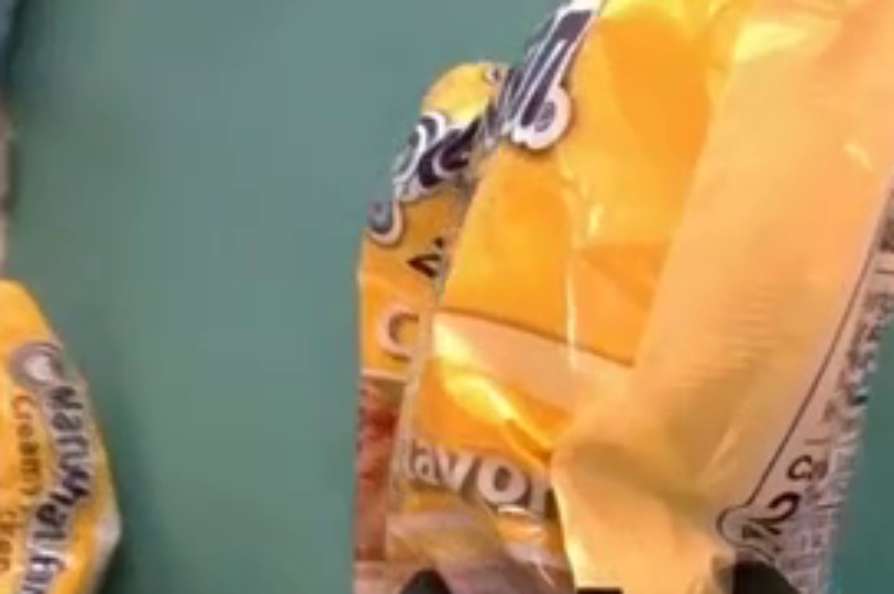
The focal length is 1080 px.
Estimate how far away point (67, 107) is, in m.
0.33
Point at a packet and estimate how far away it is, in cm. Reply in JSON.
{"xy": [697, 226], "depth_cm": 8.8}
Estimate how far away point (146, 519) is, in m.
0.28
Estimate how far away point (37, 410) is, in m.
0.27
